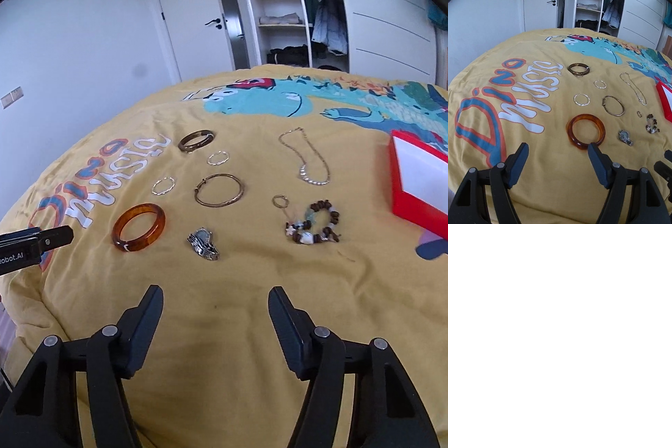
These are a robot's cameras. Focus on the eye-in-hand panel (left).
**For this image, determine the depth of pixel 318,68. Tell me briefly.**
I'd estimate 139.7 cm.

**Pixel 357,263 and pixel 219,358: which is further from the camera? Tell me briefly.**
The farther one is pixel 357,263.

**How much distance separates the camera from the silver brooch at 203,243? Tell me briefly.**
Looks like 22.7 cm.

**Say the depth of pixel 215,354. Tell me briefly.**
Close to 14.8 cm.

**Say which is more distant from the camera: pixel 292,101 or pixel 258,356. Tell me briefly.**
It would be pixel 292,101.

**Tell me if pixel 263,357 is nearer to the camera than 8 cm. Return a boolean.**
false

